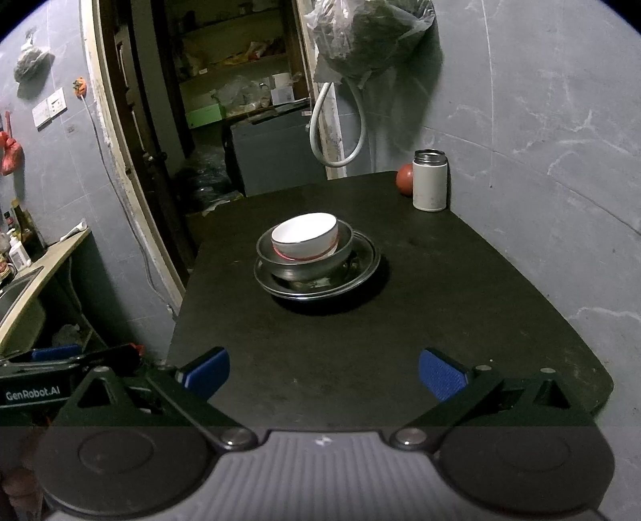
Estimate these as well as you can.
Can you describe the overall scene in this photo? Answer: A dark table stands against grey marbled tiled walls, with stacked dishes and a jar on it. On the left are a counter with bottles and a doorway leading to a cluttered storage area. A two-fingered gripper with blue pads is at the bottom of the picture.
does the spot at x=282, y=386 sit closer to the lens than the spot at x=502, y=155 does
Reply YES or NO. Answer: YES.
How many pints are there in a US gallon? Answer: Eight pints
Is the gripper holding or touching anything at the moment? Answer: No, its jaws are open and nothing is between them.
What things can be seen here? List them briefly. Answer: Gripper, dark table, stacked dishes, lidded white jar, round reddish object, white hose, plastic bags, bottles, wall switches, doorway
